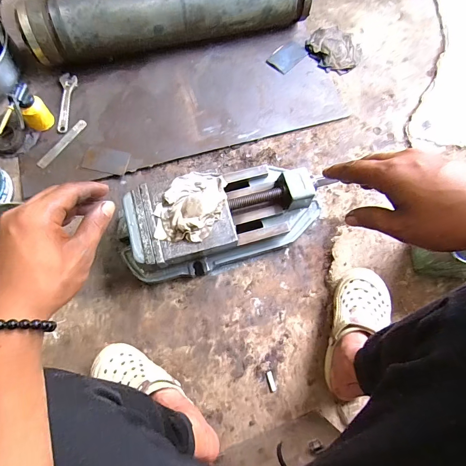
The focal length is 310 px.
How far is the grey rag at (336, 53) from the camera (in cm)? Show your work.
Opposite edges: (305, 49), (361, 49)
Physical size ≈ 17.8 cm
Size in the image = 361 − 305 = 56 px
Distance = focal length × physical size / size in the image = 310 × 17.8 / 56 = 98.5 cm
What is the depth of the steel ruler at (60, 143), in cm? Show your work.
Opposite edges: (39, 167), (84, 121)
Physical size ≈ 16.9 cm
Size in the image = √((84 − 39)² + (167 − 121)²) = 64 px
Distance = focal length × physical size / size in the image = 310 × 16.9 / 64 = 81.9 cm
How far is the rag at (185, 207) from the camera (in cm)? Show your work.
Opposite edges: (155, 207), (223, 207)
Physical size ≈ 14.6 cm
Size in the image = 223 − 155 = 68 px
Distance = focal length × physical size / size in the image = 310 × 14.6 / 68 = 66.6 cm
